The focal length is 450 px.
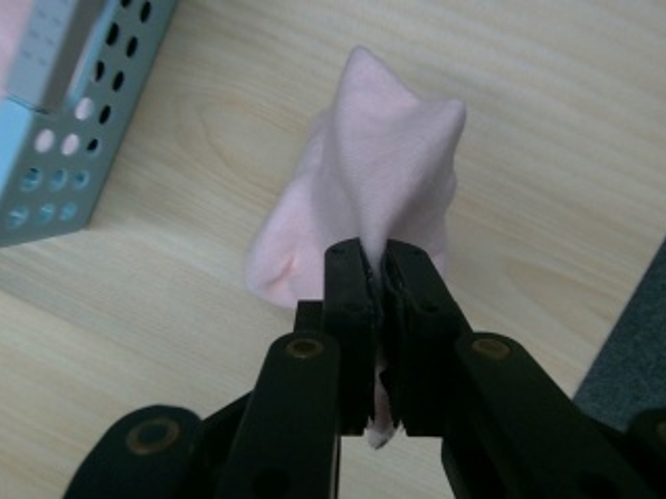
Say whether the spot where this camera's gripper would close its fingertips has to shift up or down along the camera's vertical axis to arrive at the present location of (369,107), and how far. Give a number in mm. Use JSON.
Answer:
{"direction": "up", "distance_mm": 46}

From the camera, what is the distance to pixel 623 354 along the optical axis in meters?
0.87

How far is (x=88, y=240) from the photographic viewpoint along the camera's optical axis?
219mm

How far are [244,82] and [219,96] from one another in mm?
13

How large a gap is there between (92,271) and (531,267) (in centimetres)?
20.9

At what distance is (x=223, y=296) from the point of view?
21.8 cm

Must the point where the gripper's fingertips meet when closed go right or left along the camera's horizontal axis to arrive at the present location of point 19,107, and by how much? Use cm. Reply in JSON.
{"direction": "left", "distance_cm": 9.9}

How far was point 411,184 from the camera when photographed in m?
0.11

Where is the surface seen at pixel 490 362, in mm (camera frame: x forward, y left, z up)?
(68, -24, -17)

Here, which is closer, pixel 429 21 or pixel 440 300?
pixel 440 300

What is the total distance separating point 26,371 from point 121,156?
122 mm

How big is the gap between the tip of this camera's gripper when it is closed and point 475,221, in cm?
11.0

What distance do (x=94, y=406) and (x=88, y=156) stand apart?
0.13 metres

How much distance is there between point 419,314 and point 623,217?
0.561 ft

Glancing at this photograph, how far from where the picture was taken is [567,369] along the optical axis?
210mm

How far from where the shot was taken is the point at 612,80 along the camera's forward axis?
0.19 m

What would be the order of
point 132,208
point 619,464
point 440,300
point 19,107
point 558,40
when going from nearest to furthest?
point 619,464
point 440,300
point 19,107
point 558,40
point 132,208

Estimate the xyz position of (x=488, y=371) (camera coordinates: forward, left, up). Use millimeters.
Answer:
(66, -23, -18)

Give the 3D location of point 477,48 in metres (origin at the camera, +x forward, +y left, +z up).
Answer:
(0.196, -0.063, 0.087)

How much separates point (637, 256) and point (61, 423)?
0.960 ft

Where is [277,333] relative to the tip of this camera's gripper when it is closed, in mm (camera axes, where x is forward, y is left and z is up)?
(106, 35, -34)

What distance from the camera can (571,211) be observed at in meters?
0.20

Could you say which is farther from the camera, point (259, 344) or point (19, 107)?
point (259, 344)

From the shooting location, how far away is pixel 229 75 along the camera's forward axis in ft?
0.67

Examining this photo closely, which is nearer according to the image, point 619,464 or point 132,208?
point 619,464

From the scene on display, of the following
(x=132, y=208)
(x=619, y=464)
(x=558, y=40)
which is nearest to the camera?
(x=619, y=464)

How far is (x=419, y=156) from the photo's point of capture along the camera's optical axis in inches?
4.33
